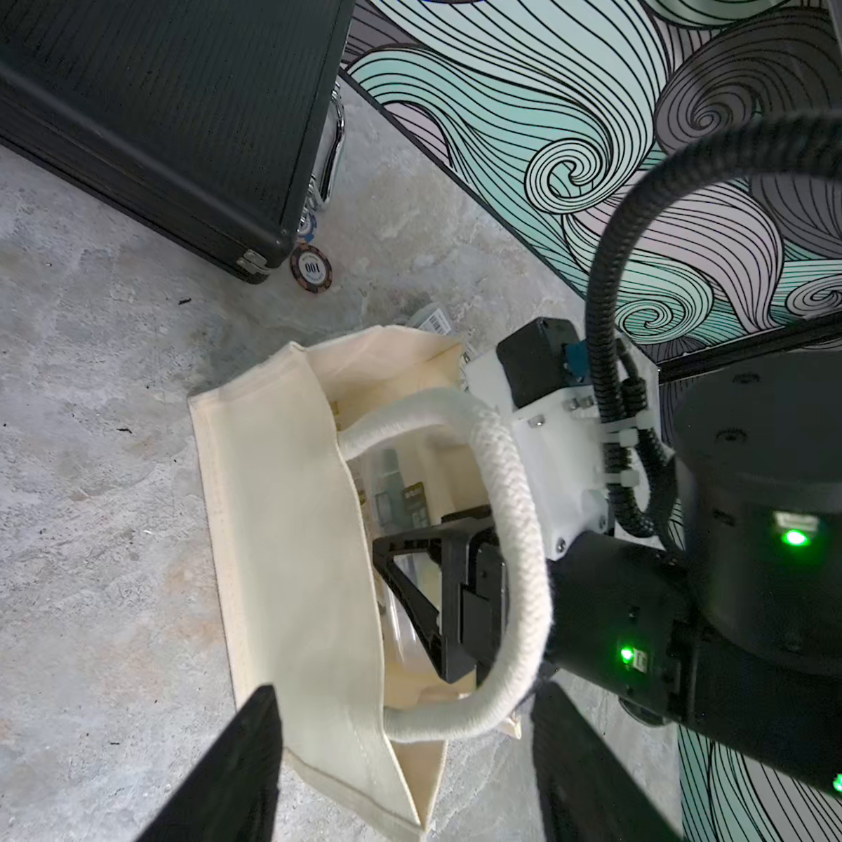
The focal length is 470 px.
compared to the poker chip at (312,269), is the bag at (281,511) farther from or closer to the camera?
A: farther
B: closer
B
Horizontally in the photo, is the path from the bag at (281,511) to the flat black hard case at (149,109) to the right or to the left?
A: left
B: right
A
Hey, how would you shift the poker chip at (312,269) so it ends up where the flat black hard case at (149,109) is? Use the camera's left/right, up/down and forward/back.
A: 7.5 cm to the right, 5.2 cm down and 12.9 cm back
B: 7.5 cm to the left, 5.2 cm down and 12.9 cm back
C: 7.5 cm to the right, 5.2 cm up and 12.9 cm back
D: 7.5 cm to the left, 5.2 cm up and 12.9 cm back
D
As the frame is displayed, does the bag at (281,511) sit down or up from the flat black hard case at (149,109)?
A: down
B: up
A
